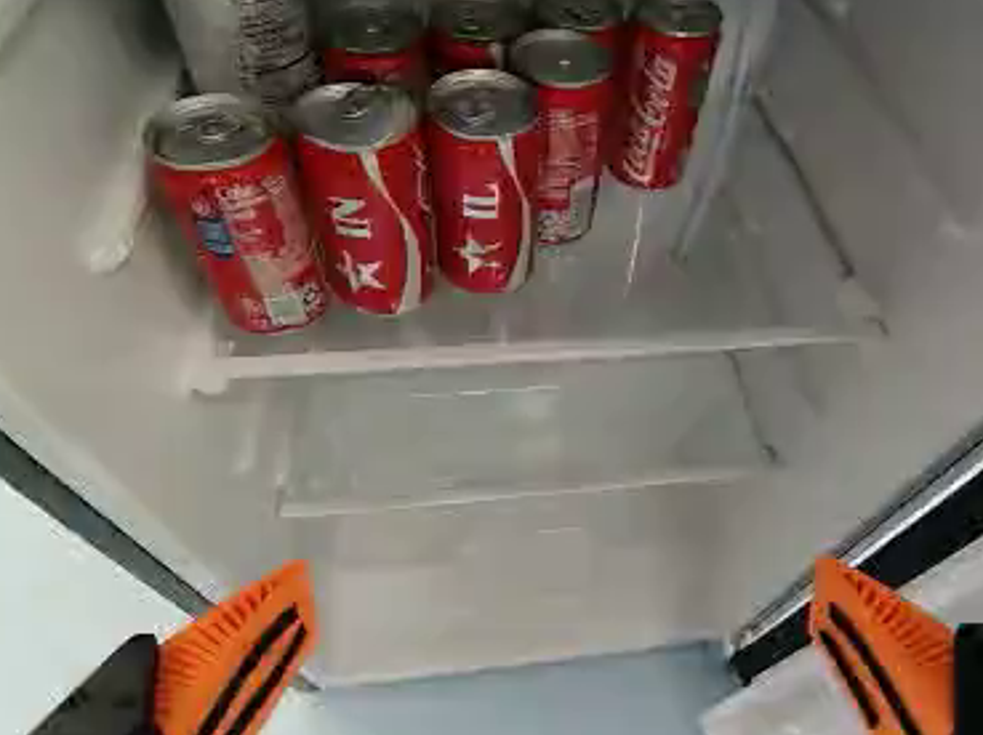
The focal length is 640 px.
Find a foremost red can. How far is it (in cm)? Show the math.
Location: (222, 171)
Endpoints: (191, 240), (294, 183)
Span in pixels = √((294 − 191)² + (240 − 183)²) = 118 px
Real span ≈ 5.2 cm
Depth = focal length × real span ÷ span in pixels = 640 × 5.2 ÷ 118 = 28.2 cm
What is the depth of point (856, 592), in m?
0.158
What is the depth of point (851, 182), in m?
0.401
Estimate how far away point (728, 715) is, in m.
0.527
